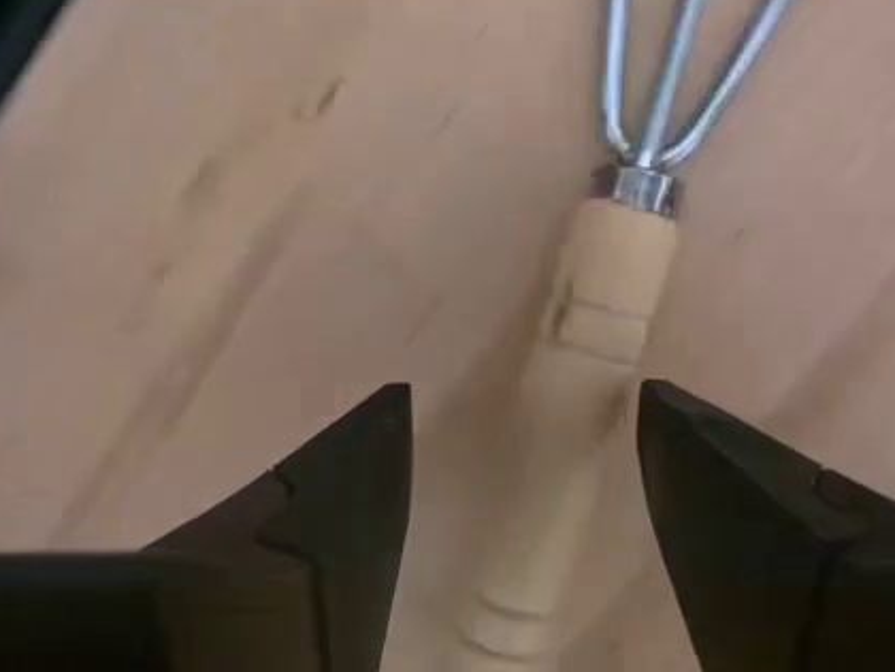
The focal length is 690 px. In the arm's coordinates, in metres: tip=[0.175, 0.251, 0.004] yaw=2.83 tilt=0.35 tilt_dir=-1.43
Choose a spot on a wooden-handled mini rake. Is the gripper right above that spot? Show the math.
Wooden-handled mini rake: pixel (582, 365)
Going straight down, the gripper lands at: (535, 396)
Offset right in the picture ≈ 0.009 m
Offset up in the picture ≈ 0.006 m
Picture right, in the arm's axes = (cos(yaw), sin(yaw)) = (cos(2.83), sin(2.83)) = (-0.952, 0.307)
Picture up, in the arm's axes = (-sin(yaw), cos(yaw)) = (-0.307, -0.952)
Move = offset right × picture right + offset up × picture up = 0.009 × (-0.952, 0.307) + 0.006 × (-0.307, -0.952) = (-0.010, -0.003) m
Target = tip + move = (0.175, 0.251) + (-0.010, -0.003) = (0.165, 0.248) m
Distance to move = √((-0.010)² + (-0.003)²) = 0.010 m
Lined up (within 0.02 m)? 0.010 < 0.02, so yes
